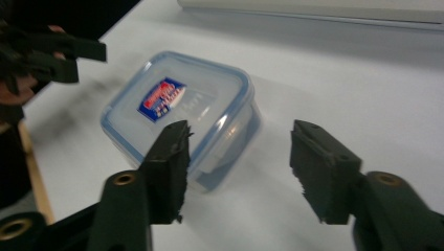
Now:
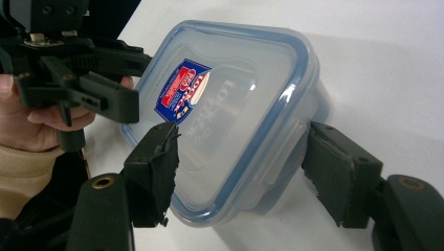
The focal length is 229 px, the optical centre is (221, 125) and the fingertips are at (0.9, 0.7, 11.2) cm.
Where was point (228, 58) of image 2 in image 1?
[198, 79]
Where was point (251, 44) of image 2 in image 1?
[214, 72]
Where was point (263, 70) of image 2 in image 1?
[221, 90]
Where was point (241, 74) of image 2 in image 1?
[207, 91]
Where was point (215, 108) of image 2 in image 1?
[188, 110]
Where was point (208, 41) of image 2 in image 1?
[184, 67]
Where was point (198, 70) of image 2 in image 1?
[176, 85]
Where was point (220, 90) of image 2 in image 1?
[192, 99]
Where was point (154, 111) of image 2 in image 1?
[137, 111]
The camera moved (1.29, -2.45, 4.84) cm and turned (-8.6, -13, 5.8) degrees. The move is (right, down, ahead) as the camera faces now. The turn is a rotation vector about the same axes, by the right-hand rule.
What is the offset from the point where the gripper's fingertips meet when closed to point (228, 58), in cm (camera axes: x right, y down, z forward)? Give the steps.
In image 1: (198, 79)
Lens distortion: small
Without the rotation = (198, 79) rotated by (8.6, 13, -5.8) degrees = (244, 42)
Parallax in x = 244 − 228 = 16 px
Pixels from centre = 244 − 221 = 23 px
Depth = (focal length × move right − pixels from centre × move ahead) / parallax = (229 × 1.29 − 23 × 4.84) / 16 = (295.41 − 111.32) / 16 = 184.09 / 16 = 11.5 cm
Right of the camera = (x − centre x) × depth / focal length = (228 − 221) × 11.5 / 229 = 0.4 cm
Down from the camera = (y − centre y) × depth / focal length = (58 − 125) × 11.5 / 229 = -3.4 cm
Offset = (right, down, depth) − fingertips = (0.4, -3.4, 11.5) − (0.9, 0.7, 11.2) = (-0.5, -4.1, 0.3) cm
Between the fingers? no
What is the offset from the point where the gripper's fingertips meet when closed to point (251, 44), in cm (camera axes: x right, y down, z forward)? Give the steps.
In image 1: (214, 72)
Lens distortion: small, but the point shifts too little to triangulate reliably
Depth ≈ 10.3 cm
Right of the camera = (x − centre x) × depth / focal length = (251 − 221) × 10.3 / 229 = 1.3 cm
Down from the camera = (y − centre y) × depth / focal length = (44 − 125) × 10.3 / 229 = -3.6 cm
Offset = (right, down, depth) − fingertips = (1.3, -3.6, 10.3) − (0.9, 0.7, 11.2) = (0.4, -4.3, -0.9) cm
Between the fingers? no
